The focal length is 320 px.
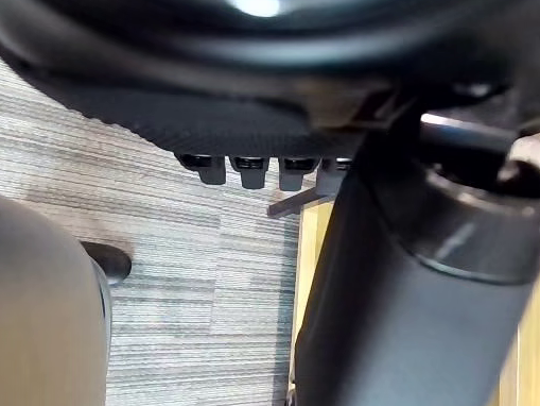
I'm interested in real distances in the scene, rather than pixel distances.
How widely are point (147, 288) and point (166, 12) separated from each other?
1.811ft

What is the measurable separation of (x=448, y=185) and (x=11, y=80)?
0.63 metres

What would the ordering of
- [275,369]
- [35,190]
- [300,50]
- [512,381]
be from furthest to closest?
[275,369]
[35,190]
[512,381]
[300,50]

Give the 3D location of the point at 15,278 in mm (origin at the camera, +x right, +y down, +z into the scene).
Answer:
(-110, 33, 138)

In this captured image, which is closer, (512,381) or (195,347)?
(512,381)

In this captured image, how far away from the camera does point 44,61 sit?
0.05m

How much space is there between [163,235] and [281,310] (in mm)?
276

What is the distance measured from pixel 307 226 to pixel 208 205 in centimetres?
18.8

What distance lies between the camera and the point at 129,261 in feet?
1.70

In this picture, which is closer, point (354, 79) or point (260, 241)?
point (354, 79)

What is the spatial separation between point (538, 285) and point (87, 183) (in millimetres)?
584

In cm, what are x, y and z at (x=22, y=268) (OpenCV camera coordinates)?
(-11.2, 3.0, 14.5)

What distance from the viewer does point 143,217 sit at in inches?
21.43

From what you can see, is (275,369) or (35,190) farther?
(275,369)

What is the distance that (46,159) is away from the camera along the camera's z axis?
497 mm

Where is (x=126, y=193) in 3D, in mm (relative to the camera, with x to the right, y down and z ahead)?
(-238, -13, 538)

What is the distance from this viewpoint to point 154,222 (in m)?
0.55

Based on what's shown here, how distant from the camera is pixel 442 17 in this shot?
0.04 metres

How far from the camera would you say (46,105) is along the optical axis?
50.8 cm

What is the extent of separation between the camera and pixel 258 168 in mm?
110

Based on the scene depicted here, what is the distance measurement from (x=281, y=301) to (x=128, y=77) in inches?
24.62

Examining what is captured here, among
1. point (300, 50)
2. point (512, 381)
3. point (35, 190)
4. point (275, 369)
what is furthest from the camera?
point (275, 369)

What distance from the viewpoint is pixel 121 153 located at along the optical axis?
21.41 inches
